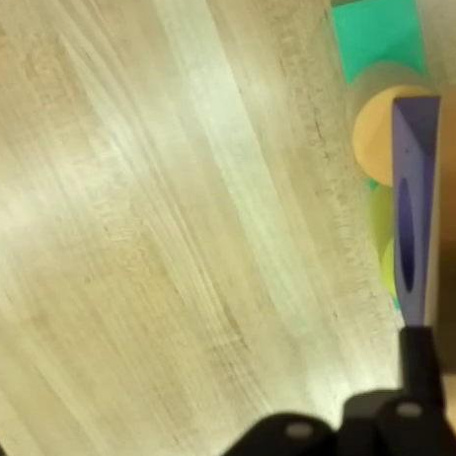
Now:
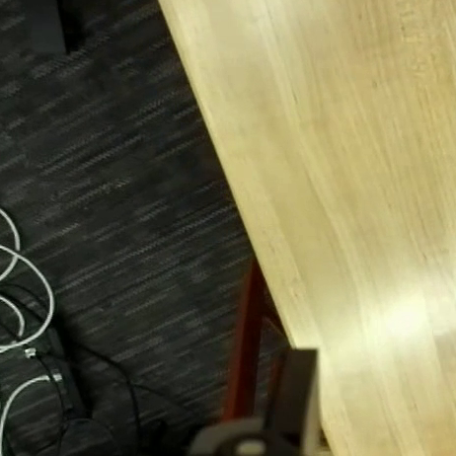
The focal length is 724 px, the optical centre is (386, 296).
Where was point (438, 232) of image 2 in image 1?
[184, 414]
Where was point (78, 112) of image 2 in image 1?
out of view
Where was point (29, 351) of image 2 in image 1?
out of view
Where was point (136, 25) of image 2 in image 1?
hidden
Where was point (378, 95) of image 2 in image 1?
[93, 290]
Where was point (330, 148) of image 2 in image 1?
[54, 342]
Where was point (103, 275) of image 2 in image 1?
hidden
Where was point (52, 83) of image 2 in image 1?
out of view
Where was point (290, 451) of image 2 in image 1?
on the gripper
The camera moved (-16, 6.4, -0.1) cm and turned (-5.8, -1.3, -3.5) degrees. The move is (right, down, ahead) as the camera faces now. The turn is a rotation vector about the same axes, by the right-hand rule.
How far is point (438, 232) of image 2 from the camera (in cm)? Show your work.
In image 1: (184, 414)
Lens distortion: small
Corrected for the turn = (184, 414) rotated by (5.8, 1.3, 3.5) degrees = (199, 327)
Disparity in x = 199 − 438 = -239 px
Pixels from centre = 199 − 386 = -187 px
Depth = (focal length × move right − pixels from centre × move ahead) ÷ disparity = (724 × (-16) − (-187) × (-0.1)) ÷ (-239) = (-11584 − 18.7) ÷ (-239) = -11602.7 ÷ (-239) = 48.5 cm
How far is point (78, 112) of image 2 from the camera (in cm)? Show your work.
In image 1: out of view, so can't triangulate
Estimated depth ≈ 142.4 cm
